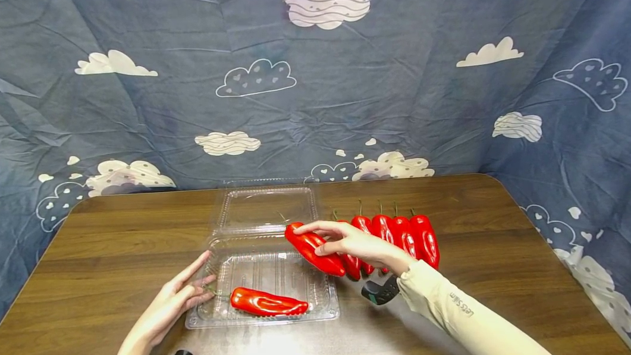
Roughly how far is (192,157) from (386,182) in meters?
0.446

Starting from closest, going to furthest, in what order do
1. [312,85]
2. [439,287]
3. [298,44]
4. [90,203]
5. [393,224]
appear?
[439,287]
[298,44]
[312,85]
[393,224]
[90,203]

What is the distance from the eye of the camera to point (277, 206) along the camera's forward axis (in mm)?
637

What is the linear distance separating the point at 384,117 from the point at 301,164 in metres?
0.212

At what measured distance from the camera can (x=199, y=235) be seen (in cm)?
58.0

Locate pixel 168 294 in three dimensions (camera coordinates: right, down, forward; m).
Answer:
(-0.217, 0.192, 0.417)

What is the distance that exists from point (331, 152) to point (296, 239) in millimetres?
246

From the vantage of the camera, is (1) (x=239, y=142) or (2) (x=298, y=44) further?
(1) (x=239, y=142)

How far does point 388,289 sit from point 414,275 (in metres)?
0.050

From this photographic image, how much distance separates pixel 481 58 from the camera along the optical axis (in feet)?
1.555

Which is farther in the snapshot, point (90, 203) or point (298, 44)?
point (90, 203)

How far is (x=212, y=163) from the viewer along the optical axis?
612 mm

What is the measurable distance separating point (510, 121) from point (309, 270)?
0.544 m

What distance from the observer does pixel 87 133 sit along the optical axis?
54.0 centimetres

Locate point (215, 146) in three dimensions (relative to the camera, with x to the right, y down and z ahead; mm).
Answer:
(-202, -69, 576)

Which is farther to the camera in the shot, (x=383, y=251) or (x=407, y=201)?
(x=407, y=201)

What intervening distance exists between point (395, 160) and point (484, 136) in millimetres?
192

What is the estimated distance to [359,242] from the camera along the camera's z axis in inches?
16.07

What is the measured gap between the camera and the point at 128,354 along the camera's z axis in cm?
35.3

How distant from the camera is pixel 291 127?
57.3 centimetres

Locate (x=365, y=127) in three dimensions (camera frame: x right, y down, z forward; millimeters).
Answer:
(99, -112, 581)

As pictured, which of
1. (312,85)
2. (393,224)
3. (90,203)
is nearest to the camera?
(312,85)

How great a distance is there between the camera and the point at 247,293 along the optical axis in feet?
1.525
